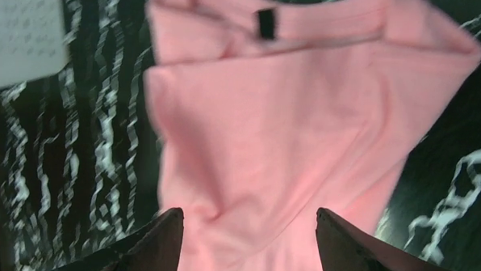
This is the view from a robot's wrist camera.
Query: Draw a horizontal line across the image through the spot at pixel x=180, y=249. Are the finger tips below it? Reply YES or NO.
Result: NO.
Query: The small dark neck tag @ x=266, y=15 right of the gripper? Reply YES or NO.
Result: YES.
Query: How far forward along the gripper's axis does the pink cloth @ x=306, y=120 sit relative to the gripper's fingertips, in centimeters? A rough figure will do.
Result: 10 cm.
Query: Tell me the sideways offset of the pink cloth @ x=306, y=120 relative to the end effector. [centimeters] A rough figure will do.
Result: 4 cm right.
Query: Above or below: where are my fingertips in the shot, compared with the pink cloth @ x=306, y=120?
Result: Below.
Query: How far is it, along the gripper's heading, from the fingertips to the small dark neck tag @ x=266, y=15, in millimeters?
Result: 165 mm.
